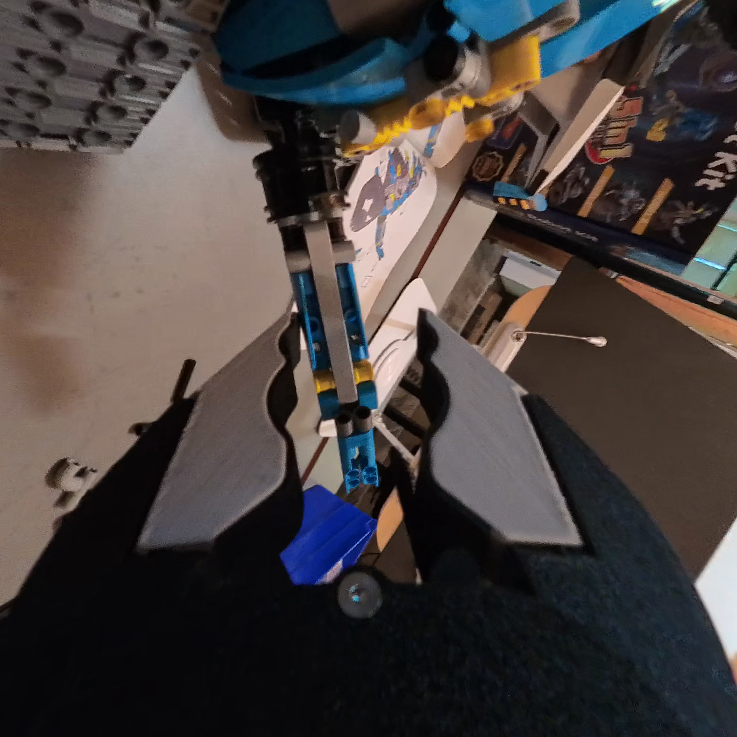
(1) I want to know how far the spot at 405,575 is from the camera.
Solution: approximately 39.2 cm
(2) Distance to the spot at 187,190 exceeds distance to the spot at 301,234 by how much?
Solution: approximately 5.2 cm
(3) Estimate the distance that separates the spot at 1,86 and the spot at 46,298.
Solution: approximately 9.7 cm
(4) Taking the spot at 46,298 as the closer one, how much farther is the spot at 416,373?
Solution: approximately 196.0 cm
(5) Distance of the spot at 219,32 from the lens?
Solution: approximately 9.0 cm
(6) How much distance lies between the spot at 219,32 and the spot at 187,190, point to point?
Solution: approximately 9.3 cm
